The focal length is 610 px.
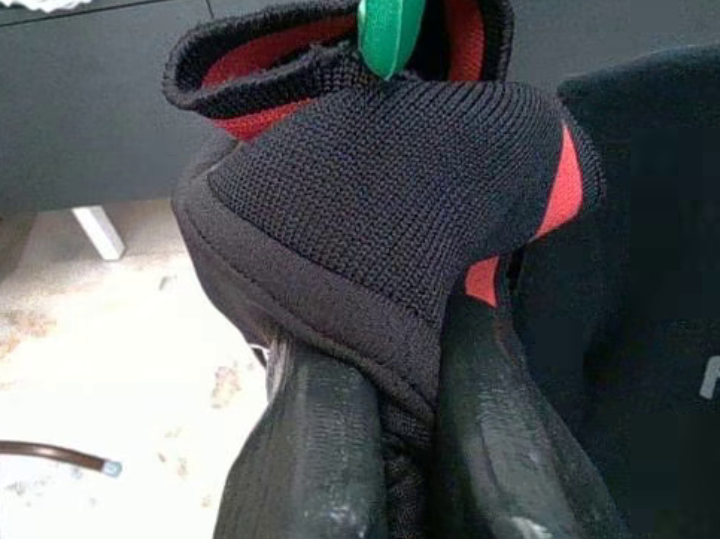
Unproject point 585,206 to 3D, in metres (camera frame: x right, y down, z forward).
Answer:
(0.035, -0.010, 0.095)

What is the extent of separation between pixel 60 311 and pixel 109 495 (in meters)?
0.438

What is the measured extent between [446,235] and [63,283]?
1297 mm

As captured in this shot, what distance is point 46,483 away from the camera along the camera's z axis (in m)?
0.898

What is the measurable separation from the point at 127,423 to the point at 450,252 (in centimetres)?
99.7

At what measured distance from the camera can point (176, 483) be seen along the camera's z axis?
873 mm

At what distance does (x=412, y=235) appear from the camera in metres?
0.074

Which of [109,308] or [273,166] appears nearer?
[273,166]

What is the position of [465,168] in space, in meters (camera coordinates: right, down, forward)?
(0.013, -0.013, 0.078)

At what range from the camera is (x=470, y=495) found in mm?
57

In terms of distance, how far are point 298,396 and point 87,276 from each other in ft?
4.204

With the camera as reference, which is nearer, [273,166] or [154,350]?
[273,166]

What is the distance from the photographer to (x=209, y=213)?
0.079m

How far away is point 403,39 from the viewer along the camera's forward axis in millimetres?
74

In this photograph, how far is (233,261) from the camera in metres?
0.076

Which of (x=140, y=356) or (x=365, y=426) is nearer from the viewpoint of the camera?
(x=365, y=426)

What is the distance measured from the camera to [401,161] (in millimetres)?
75
